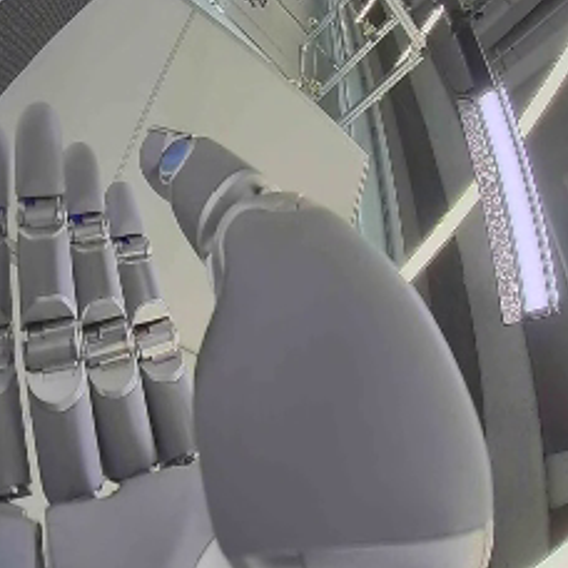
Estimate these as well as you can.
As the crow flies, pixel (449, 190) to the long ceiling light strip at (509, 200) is 213 centimeters.
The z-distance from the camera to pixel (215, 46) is 125 centimeters.
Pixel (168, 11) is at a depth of 116 centimeters.
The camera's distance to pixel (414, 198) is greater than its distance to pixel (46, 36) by 237 centimeters.
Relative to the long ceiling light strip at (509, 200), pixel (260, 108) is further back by 81 centimeters.
